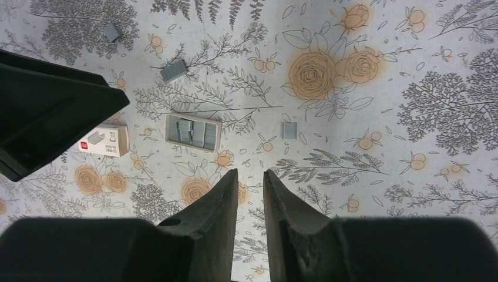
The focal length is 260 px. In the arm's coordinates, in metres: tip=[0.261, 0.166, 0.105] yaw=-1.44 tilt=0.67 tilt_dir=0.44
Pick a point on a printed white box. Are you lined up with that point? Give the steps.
Printed white box: pixel (106, 142)
Where the gripper would land if lowered straight down: (276, 138)
Error right in the picture: about -0.181 m
Error up in the picture: about -0.008 m
Picture right, in the arm's axes = (cos(yaw), sin(yaw)) = (cos(-1.44), sin(-1.44)) = (0.130, -0.991)
Picture up, in the arm's axes = (-sin(yaw), cos(yaw)) = (0.991, 0.130)
Move = error right * picture right + error up * picture up = -0.181 * (0.130, -0.991) + (-0.008) * (0.991, 0.130) = (-0.031, 0.178) m
New position = tip + move = (0.261, 0.166) + (-0.031, 0.178) = (0.230, 0.344) m
Distance to move = sqrt((-0.031)^2 + 0.178^2) = 0.181 m
Lined up (within 0.02 m)? 0.181 >= 0.02, so no
